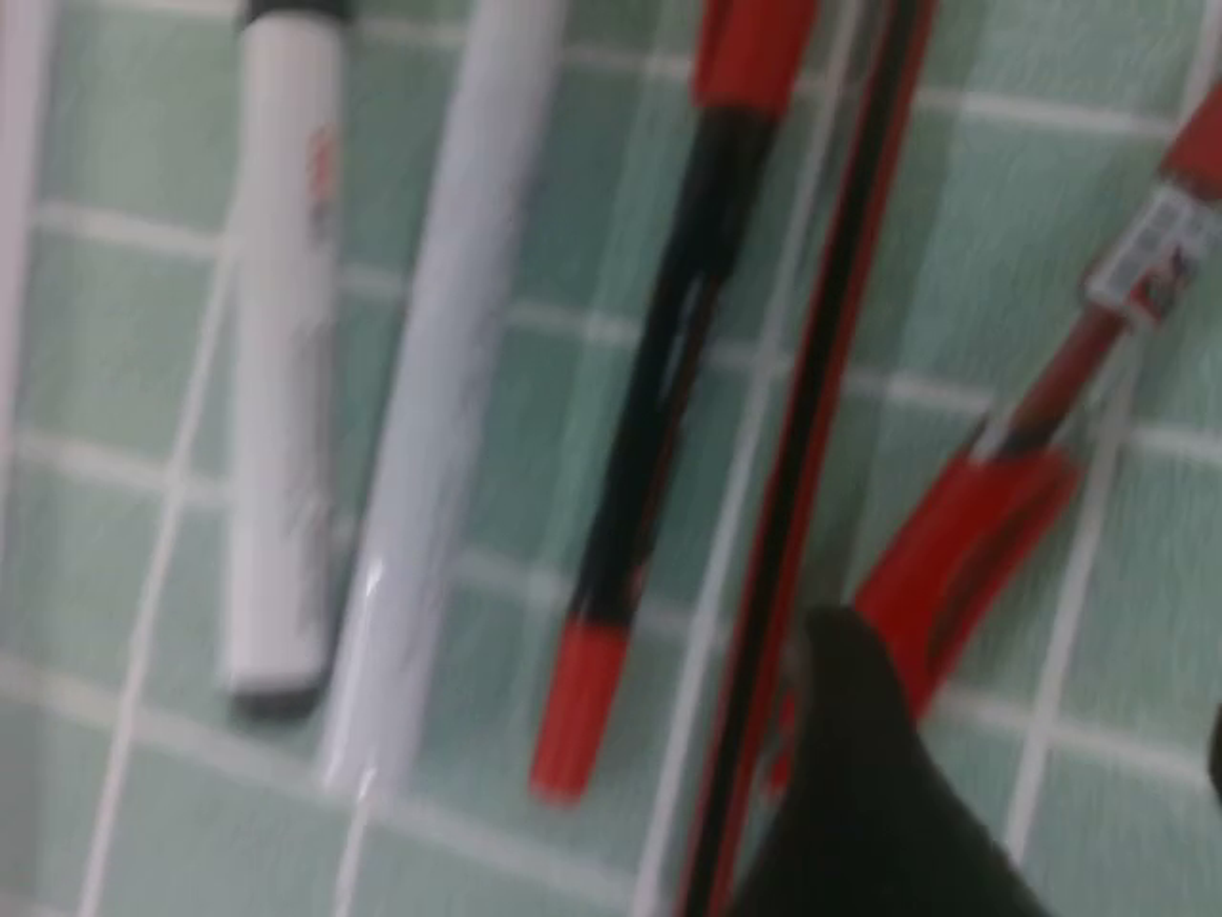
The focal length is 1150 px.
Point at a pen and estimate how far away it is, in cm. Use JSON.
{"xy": [277, 629], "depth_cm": 17.9}
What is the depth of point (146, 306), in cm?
20.5
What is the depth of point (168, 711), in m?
0.203
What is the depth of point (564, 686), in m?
0.171
